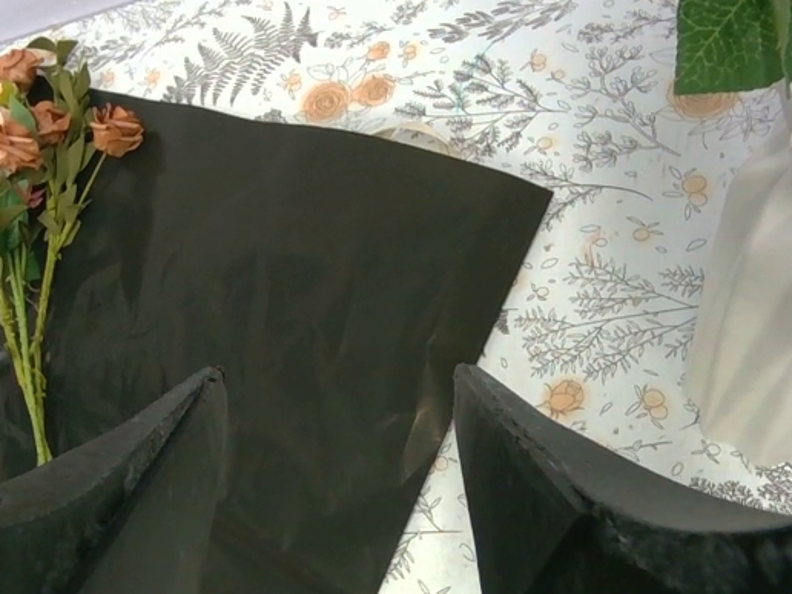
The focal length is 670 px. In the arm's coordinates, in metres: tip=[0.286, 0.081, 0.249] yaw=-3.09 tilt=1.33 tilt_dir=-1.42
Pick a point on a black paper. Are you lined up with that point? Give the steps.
Black paper: pixel (293, 254)
Where the gripper would land if lowered vertically: (517, 511)
Offset right in the image ≈ -0.131 m
Offset up in the image ≈ 0.177 m
Image right, in the arm's axes = (cos(yaw), sin(yaw)) = (cos(-3.09), sin(-3.09)) = (-0.999, -0.052)
Image up, in the arm's axes = (-sin(yaw), cos(yaw)) = (0.052, -0.999)
Move = offset right × image right + offset up × image up = -0.131 × (-0.999, -0.052) + 0.177 × (0.052, -0.999) = (0.140, -0.170) m
New position = tip + move = (0.286, 0.081) + (0.140, -0.170) = (0.426, -0.089) m
Distance to move = √(0.140² + (-0.170)²) = 0.220 m
Lined up (within 0.02 m)? 0.220 ≥ 0.02, so no
